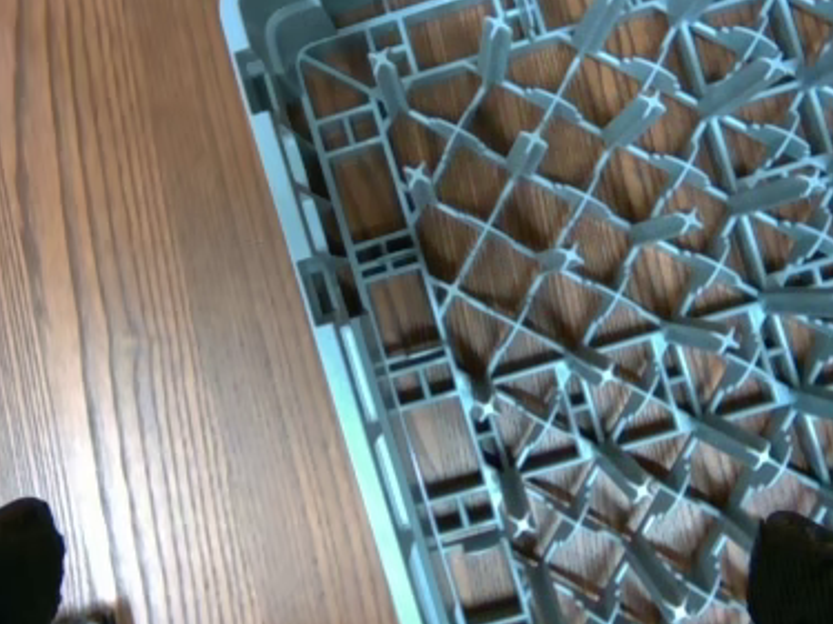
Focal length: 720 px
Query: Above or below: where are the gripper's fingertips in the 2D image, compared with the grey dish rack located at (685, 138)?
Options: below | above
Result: below
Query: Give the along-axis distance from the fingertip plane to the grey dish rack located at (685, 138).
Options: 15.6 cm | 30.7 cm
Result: 30.7 cm
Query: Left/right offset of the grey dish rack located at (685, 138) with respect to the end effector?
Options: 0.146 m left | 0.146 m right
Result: 0.146 m right
